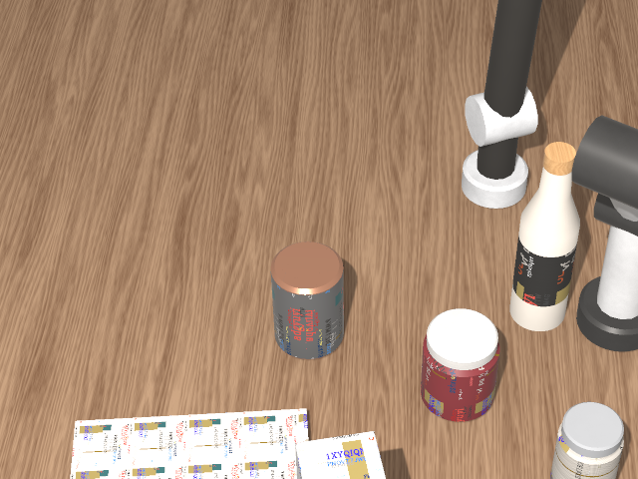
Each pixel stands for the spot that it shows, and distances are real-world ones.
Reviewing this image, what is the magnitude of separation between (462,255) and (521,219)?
16.9cm

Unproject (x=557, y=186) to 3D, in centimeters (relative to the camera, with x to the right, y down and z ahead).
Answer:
(23.3, -5.2, 134.0)

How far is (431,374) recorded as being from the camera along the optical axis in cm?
135.4

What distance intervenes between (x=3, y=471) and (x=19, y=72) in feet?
2.074

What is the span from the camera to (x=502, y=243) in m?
1.564

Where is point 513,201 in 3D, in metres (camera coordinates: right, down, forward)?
(0.227, -0.045, 1.598)

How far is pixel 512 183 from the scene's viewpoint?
158.3cm

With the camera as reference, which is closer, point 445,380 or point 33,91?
point 445,380

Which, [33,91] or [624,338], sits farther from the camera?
[33,91]

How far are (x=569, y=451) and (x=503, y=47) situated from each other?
1.428 ft

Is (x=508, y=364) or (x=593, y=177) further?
(x=508, y=364)

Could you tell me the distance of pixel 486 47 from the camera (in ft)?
5.960

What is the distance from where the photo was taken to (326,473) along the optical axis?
1.120 m

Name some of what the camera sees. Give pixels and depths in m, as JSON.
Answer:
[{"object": "jar", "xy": [460, 364], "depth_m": 1.324}]

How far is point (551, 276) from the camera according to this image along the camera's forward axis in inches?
55.54

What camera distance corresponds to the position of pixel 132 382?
4.701 feet

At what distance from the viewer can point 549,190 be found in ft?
4.416

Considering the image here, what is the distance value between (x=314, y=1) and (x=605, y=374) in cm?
72.7
